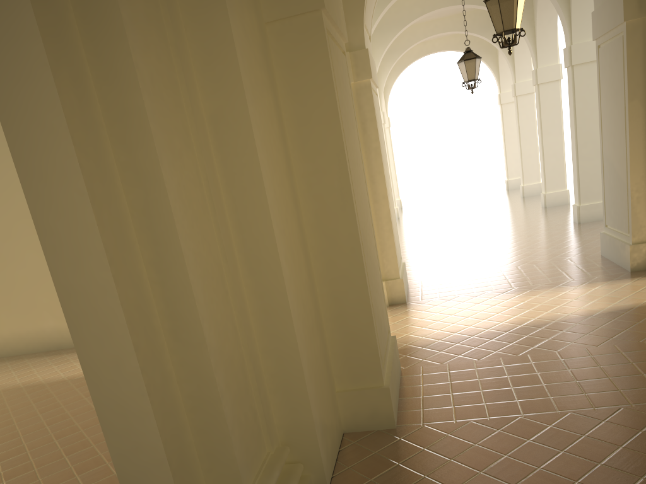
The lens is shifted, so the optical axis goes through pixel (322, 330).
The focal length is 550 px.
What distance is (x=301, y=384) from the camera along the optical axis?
4.13 m

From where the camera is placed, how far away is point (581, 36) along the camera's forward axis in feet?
40.2

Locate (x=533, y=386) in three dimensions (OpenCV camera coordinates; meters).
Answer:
(2.08, 0.56, 5.47)

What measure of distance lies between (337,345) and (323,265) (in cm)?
75

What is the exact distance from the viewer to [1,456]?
6270 millimetres

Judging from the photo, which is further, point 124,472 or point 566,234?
point 566,234

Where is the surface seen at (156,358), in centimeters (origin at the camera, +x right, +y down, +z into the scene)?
(-97, 16, 322)

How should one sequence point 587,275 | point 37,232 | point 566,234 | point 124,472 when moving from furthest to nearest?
point 566,234 > point 587,275 > point 124,472 > point 37,232

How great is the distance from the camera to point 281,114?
4.44 meters

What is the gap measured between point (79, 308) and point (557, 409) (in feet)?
13.2

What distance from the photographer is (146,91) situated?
297 centimetres

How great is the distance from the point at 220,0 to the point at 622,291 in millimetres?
6720

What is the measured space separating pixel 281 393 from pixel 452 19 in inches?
766

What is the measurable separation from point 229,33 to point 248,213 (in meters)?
1.11

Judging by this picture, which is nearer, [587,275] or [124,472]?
[124,472]

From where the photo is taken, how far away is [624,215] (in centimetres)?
871

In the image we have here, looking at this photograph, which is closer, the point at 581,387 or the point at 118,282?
the point at 118,282

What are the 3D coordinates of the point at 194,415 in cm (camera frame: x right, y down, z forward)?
(-81, 54, 347)

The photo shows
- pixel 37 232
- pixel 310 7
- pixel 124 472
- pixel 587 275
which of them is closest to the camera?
pixel 37 232

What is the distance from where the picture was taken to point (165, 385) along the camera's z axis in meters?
3.28

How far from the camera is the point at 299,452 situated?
4318mm

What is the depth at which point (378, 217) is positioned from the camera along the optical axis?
29.7ft

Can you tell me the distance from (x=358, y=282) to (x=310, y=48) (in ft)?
6.23
